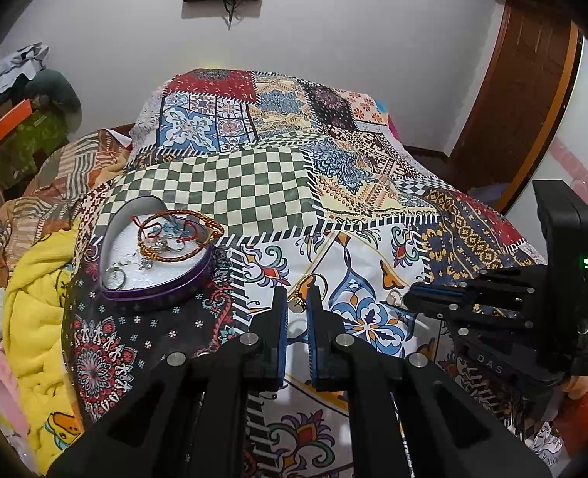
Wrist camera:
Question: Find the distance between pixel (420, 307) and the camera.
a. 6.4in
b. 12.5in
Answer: a

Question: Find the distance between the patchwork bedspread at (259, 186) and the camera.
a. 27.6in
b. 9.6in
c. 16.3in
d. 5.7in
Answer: b

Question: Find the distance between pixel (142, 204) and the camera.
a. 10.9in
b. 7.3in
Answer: b

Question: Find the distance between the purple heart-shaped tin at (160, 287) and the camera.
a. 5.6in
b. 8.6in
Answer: a

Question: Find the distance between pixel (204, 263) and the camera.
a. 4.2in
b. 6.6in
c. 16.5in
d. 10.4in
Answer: b

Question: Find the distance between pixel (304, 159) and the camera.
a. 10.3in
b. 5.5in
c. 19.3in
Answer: a

